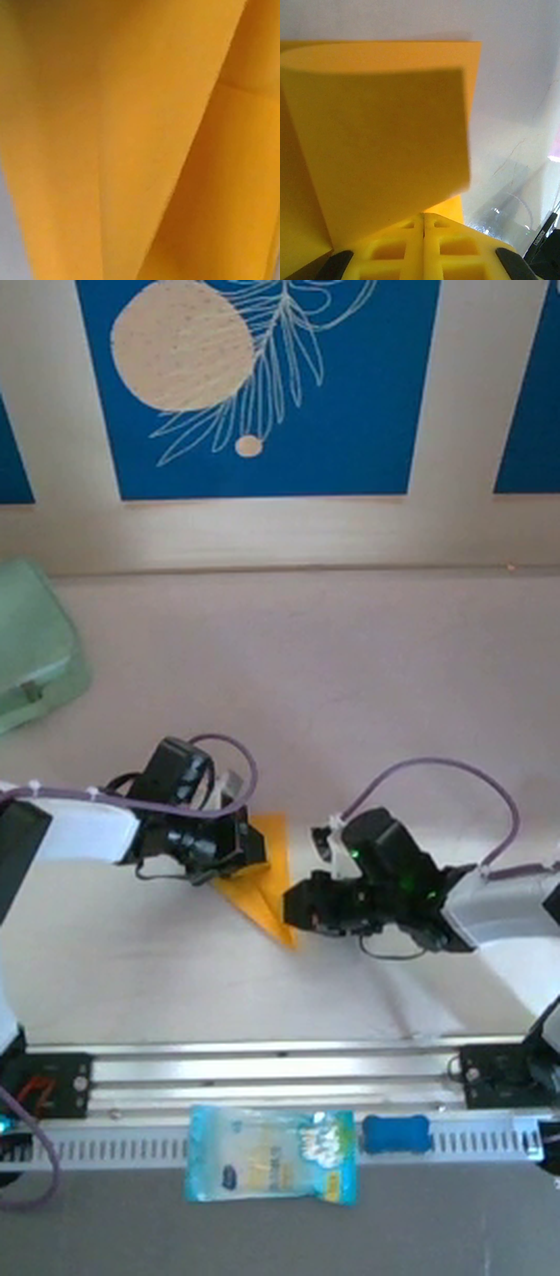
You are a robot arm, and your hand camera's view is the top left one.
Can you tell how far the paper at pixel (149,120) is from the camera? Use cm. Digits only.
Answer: 10.0
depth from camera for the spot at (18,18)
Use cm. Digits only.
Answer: 13.1
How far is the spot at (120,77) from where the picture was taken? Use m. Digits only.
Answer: 0.106
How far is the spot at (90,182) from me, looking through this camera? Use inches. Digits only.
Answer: 4.6
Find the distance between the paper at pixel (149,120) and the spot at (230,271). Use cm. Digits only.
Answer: 2.9
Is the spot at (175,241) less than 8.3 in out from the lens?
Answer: yes
